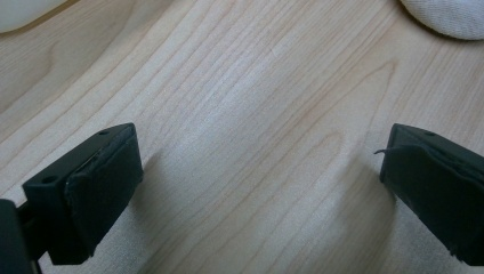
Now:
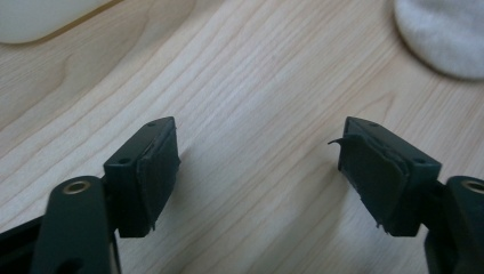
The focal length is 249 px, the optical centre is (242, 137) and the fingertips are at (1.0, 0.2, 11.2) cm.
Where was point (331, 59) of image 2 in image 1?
[329, 30]
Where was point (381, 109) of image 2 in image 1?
[384, 76]
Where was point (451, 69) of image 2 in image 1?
[453, 31]
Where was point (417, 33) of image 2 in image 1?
out of view
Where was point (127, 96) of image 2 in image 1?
[119, 80]
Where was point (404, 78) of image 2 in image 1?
[405, 43]
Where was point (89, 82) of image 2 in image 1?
[78, 69]
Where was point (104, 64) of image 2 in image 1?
[92, 49]
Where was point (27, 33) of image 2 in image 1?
[8, 22]
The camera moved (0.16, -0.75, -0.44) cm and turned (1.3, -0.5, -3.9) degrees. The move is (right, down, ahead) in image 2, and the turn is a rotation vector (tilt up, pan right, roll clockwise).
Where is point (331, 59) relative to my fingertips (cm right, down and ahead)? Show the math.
Same point in image 1: (329, 30)
Lens distortion: small
With the camera's turn undone = (329, 30) rotated by (-1.3, 0.5, 3.9) degrees = (337, 42)
Disparity in y = 42 - 59 = -17 px
Pixels from centre = 42 - 137 = -95 px
Depth = (focal length * move down - pixels from centre * move ahead) / disparity = (249 * (-0.75) - (-95) * (-0.44)) / (-17) = (-186.75 - 41.8) / (-17) = -228.55 / (-17) = 13.4 cm
Right of the camera = (x - centre x) * depth / focal length = (331 - 242) * 13.4 / 249 = 4.8 cm
Down from the camera = (y - centre y) * depth / focal length = (59 - 137) * 13.4 / 249 = -4.2 cm
From the fingertips = (right, down, depth) - fingertips = (4.8, -4.2, 13.4) - (1.0, 0.2, 11.2) = (3.8, -4.4, 2.2) cm
Between the fingers? no
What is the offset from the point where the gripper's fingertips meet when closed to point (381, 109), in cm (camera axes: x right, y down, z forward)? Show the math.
Same point in image 1: (384, 76)
Lens distortion: small
With the camera's turn undone = (384, 76) rotated by (-1.3, 0.5, 3.9) degrees = (390, 92)
Disparity in y = 92 - 109 = -17 px
Pixels from centre = 92 - 137 = -45 px
Depth = (focal length * move down - pixels from centre * move ahead) / disparity = (249 * (-0.75) - (-45) * (-0.44)) / (-17) = (-186.75 - 19.8) / (-17) = -206.55 / (-17) = 12.2 cm
Right of the camera = (x - centre x) * depth / focal length = (381 - 242) * 12.2 / 249 = 6.8 cm
Down from the camera = (y - centre y) * depth / focal length = (109 - 137) * 12.2 / 249 = -1.4 cm
From the fingertips = (right, down, depth) - fingertips = (6.8, -1.4, 12.2) - (1.0, 0.2, 11.2) = (5.8, -1.6, 1.0) cm
Between the fingers? no
